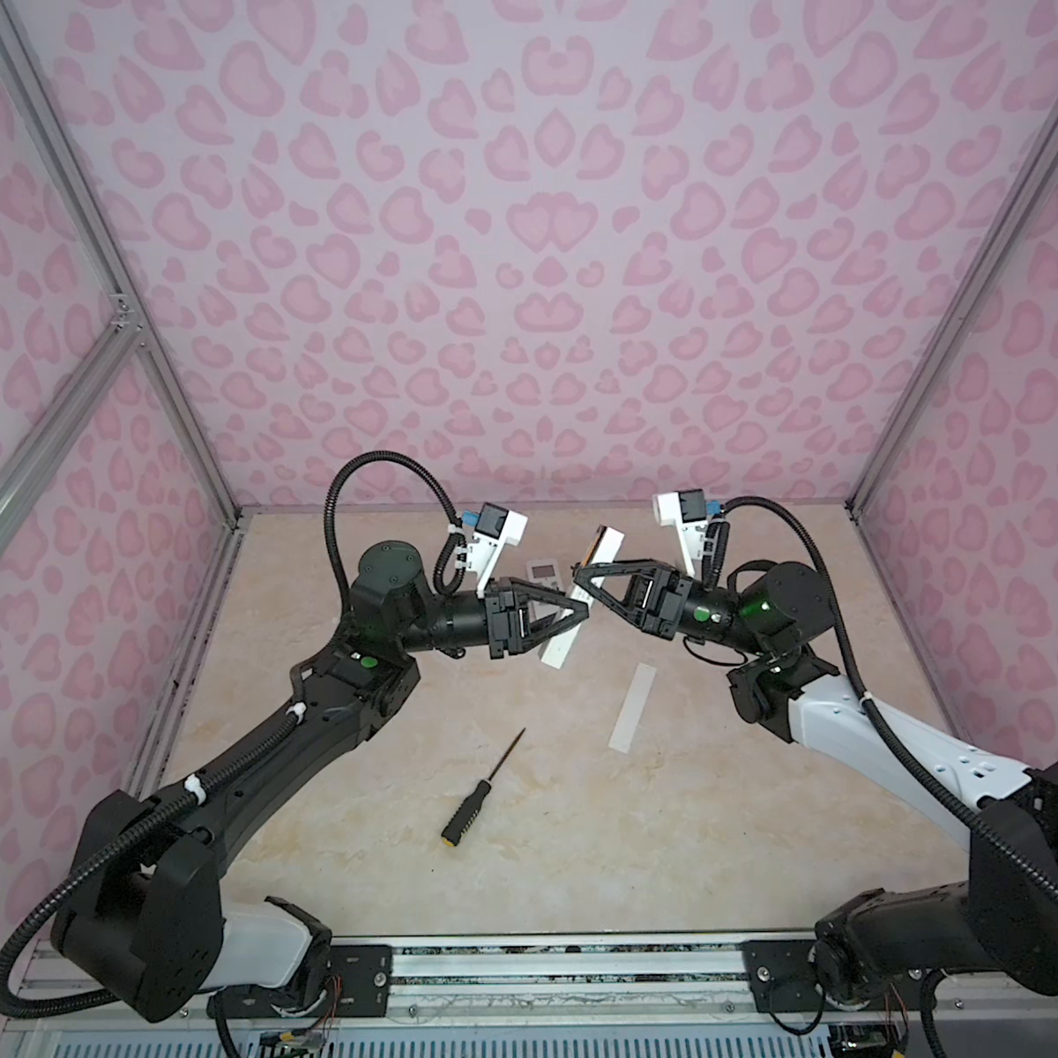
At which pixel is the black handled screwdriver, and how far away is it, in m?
(467, 814), 0.854 m
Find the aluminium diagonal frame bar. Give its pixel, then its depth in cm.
(57, 420), 77.5 cm
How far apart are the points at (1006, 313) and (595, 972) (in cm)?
101.8
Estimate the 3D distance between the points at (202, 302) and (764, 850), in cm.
107.6
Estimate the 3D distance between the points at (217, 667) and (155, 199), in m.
0.651
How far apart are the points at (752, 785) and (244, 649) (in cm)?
78.1
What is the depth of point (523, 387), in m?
1.077
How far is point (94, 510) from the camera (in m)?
0.894
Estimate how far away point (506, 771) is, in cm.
90.5
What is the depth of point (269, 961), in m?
0.593
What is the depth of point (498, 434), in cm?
114.4
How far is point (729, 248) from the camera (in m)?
0.916
